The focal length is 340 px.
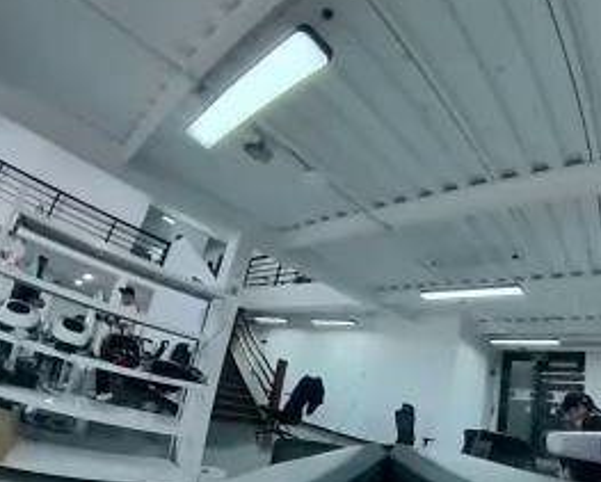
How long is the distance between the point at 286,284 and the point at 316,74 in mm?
4289

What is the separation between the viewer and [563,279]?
10.625 ft

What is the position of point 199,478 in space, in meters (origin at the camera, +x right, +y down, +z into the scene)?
(-1.025, 2.149, 2.812)

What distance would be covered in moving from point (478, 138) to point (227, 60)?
1.662 metres

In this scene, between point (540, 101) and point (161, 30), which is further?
point (161, 30)

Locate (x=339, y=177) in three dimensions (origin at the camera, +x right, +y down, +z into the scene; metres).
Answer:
(0.317, -0.546, 2.914)

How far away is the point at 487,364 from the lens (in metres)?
4.366

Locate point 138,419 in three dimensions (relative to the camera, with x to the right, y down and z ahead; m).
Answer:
(-1.455, 1.482, 2.731)

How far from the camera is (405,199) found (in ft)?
9.628

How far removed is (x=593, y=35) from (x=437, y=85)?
0.859m

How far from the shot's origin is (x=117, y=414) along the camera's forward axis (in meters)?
2.633

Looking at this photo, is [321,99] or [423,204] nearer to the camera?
[321,99]

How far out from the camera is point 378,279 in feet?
15.829

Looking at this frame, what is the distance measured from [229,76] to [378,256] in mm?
2703

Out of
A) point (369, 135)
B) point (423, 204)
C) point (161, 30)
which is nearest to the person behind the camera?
point (161, 30)

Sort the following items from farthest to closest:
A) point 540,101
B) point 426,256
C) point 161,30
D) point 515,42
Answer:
point 426,256 > point 161,30 > point 540,101 > point 515,42

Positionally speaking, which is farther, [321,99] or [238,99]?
[321,99]

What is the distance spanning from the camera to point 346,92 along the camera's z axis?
80.97 inches

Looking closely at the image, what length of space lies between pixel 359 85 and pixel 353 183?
1086 mm

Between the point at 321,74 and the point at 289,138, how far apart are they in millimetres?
705

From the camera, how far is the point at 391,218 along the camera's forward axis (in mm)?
3033

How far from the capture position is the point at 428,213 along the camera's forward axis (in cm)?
275.4

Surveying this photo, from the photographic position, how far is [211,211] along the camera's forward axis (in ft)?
12.522
